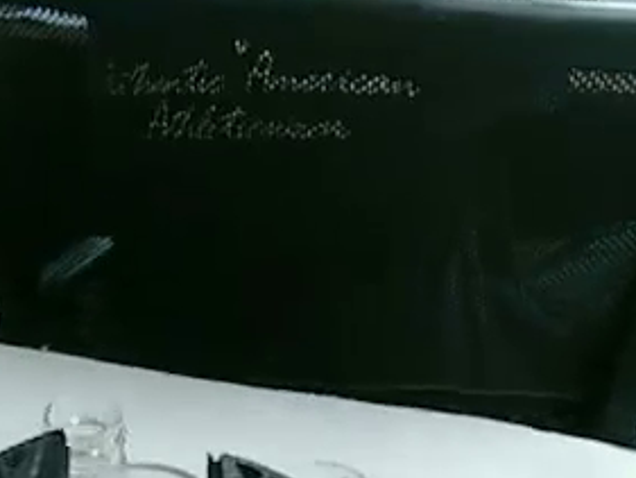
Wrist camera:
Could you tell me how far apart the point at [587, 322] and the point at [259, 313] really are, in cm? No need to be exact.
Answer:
21 cm
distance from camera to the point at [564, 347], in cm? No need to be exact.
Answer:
67 cm
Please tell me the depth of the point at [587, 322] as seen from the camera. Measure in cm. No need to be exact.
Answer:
66 cm
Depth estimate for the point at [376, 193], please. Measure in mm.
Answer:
603 mm
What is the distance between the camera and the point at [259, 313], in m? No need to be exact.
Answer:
0.67 m
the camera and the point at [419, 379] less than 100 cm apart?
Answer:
Yes
